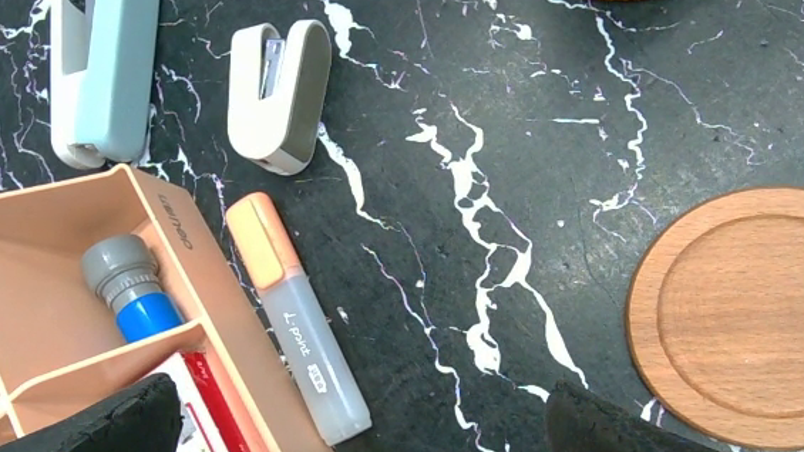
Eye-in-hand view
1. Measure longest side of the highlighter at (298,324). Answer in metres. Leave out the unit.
0.115
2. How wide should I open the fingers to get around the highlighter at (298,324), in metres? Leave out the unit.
0.023
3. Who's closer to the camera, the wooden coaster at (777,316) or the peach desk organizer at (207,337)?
wooden coaster
